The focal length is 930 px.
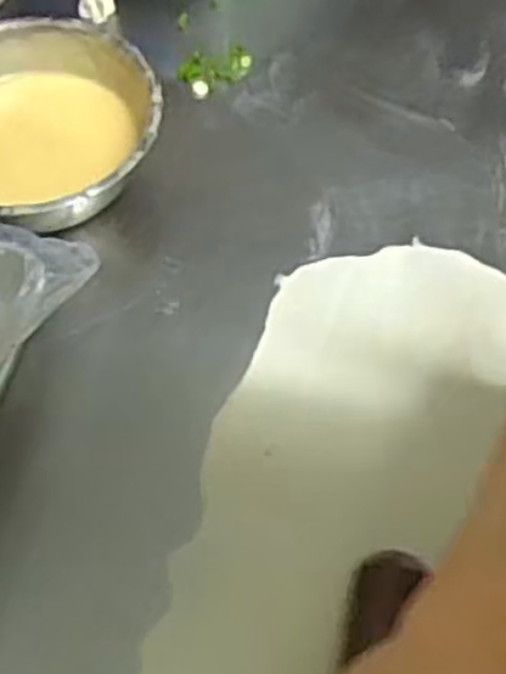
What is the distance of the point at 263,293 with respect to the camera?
0.594 metres

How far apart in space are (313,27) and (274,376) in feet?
1.070

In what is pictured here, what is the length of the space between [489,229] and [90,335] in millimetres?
273

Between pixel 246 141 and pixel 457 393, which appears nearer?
pixel 457 393

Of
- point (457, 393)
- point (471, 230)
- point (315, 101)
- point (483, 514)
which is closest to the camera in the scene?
point (483, 514)

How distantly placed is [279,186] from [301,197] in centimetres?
1.8

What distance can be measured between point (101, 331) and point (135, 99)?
0.560ft

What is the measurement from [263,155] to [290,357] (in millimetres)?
176

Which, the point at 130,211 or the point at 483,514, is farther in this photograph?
the point at 130,211

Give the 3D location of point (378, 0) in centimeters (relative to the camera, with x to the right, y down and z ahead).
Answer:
(10.1, -27.0, 74.4)

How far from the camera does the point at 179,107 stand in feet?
2.227

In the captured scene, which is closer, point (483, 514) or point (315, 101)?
point (483, 514)

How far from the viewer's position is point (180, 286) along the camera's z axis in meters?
0.590

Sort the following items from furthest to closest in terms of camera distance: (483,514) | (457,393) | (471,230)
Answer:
(471,230) > (457,393) > (483,514)

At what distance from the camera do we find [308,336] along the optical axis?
568 mm

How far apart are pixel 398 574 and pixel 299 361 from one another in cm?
16.0

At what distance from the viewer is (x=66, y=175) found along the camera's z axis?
24.71 inches

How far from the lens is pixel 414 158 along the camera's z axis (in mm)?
659

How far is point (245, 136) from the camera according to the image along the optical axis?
670mm

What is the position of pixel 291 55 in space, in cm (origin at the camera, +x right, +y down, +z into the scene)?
(2.9, -21.5, 70.8)

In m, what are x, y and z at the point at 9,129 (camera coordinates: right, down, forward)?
(-0.163, -0.139, 0.613)

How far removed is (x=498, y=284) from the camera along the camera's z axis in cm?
59.1

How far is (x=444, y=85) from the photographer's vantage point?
0.692m
